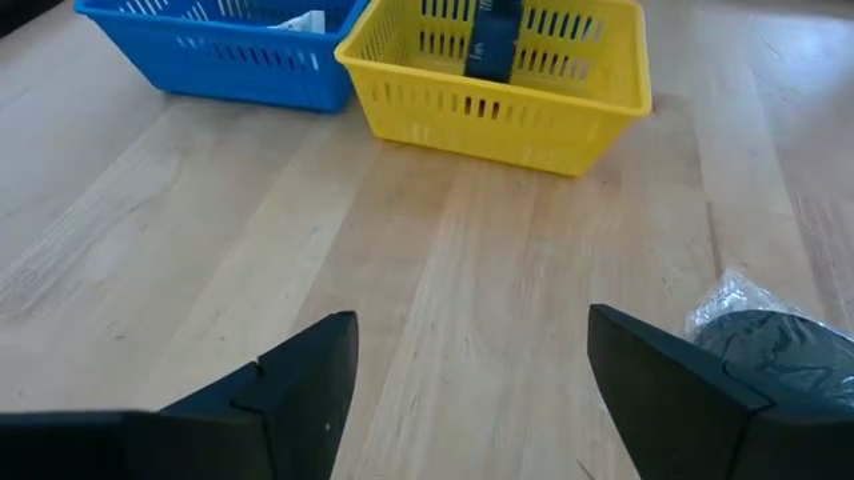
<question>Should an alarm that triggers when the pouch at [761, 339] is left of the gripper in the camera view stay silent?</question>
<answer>yes</answer>
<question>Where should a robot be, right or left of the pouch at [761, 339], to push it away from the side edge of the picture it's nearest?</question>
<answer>right</answer>
